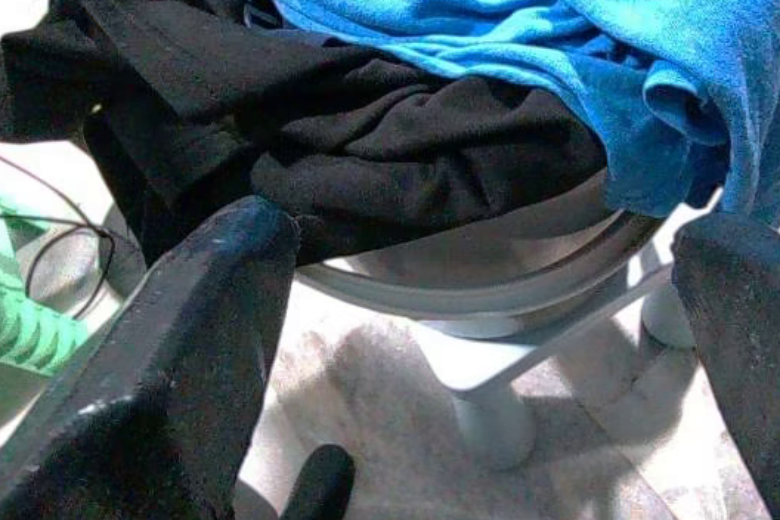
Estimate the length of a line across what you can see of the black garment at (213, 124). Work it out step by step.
Real size ~ 16.5 cm
Edge pixels: (2, 45), (471, 221)
Apparent size = sqrt((471 - 2)**2 + (221 - 45)**2) = 501 px
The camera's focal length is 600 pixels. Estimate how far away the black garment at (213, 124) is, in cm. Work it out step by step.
Distance from the camera = focal length * real size / apparent size = 600 * 16.5 / 501 = 19.8 cm
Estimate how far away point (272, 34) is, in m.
0.201
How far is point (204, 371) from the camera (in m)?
0.068
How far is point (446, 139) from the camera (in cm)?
18.5
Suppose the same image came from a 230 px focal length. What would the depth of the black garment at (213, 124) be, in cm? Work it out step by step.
Distance from the camera = focal length * real size / apparent size = 230 * 16.5 / 501 = 7.6 cm
